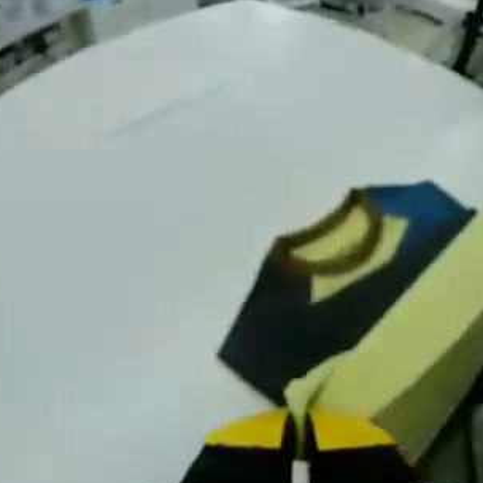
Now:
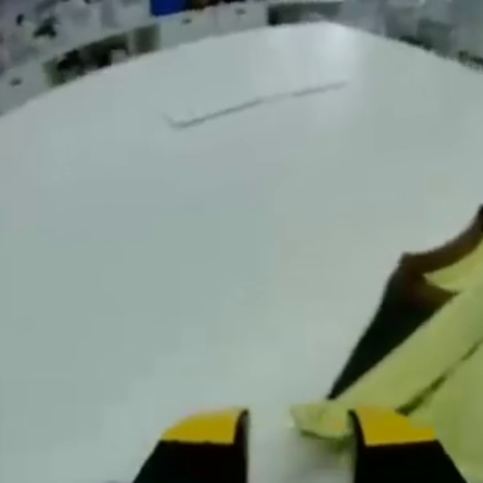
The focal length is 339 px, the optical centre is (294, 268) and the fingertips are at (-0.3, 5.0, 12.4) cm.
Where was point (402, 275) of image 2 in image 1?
[275, 254]
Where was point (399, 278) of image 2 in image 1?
[272, 257]
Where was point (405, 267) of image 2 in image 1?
[278, 247]
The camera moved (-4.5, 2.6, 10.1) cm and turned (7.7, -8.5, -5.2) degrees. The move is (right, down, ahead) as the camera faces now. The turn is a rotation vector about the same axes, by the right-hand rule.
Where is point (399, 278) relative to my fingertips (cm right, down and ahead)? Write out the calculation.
Same point in image 1: (272, 257)
Lens distortion: small
Corrected for the turn = (272, 257) rotated by (-7.7, 8.5, 5.2) degrees = (321, 303)
Disparity in x = 321 - 399 = -78 px
Pixels from centre = 321 - 294 = 27 px
Depth = (focal length · move right - pixels from centre · move ahead) / disparity = (339 · (-4.5) - 27 · 10.1) / (-78) = (-1525.5 - 272.7) / (-78) = -1798.2 / (-78) = 23.1 cm
Right of the camera ≈ 7.4 cm
Down from the camera ≈ 0.7 cm
From the fingertips = (right, down, depth) - fingertips = (7.4, 0.7, 23.1) - (-0.3, 5.0, 12.4) = (7.7, -4.3, 10.7) cm
Between the fingers? no
